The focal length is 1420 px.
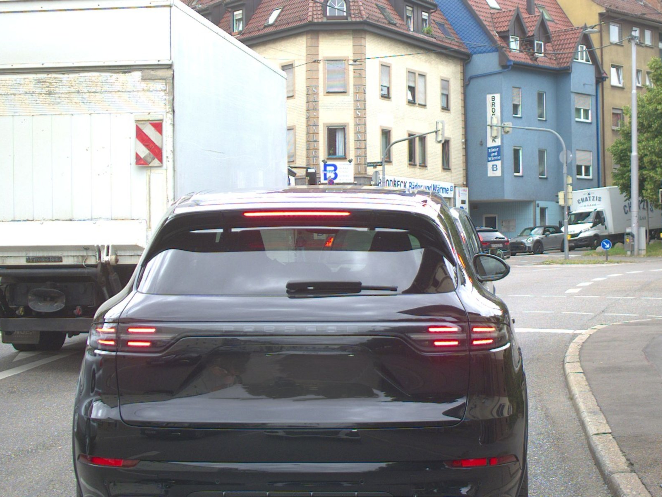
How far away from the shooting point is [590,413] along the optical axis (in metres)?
10.4

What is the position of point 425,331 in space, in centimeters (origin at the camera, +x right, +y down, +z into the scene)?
(38, 33, 562)

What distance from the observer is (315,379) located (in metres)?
5.52

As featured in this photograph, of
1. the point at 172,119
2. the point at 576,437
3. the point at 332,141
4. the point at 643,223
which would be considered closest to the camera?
the point at 576,437

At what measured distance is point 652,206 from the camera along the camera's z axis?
78293mm

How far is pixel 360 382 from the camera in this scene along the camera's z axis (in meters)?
5.58

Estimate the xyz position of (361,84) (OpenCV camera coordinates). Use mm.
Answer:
(1475, -7934, 69065)

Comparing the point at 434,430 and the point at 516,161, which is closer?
the point at 434,430

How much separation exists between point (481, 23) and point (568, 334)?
6260 centimetres

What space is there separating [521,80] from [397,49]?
33.5ft

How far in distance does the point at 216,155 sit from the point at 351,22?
5531 centimetres

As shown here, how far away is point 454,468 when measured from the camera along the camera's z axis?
553 cm

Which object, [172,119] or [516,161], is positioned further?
[516,161]

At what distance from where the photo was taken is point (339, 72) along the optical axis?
2718 inches

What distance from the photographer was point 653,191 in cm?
6749

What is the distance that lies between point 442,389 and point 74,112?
859 centimetres

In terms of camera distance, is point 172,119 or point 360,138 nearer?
point 172,119

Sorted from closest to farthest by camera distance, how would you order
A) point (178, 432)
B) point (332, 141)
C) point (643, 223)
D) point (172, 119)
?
point (178, 432) → point (172, 119) → point (332, 141) → point (643, 223)

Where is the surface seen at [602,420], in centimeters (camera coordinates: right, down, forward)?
(190, 119, 992)

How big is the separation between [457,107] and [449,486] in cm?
7227

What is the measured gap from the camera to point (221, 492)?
5.46 m

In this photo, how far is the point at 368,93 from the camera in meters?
69.0

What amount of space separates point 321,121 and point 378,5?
661 centimetres
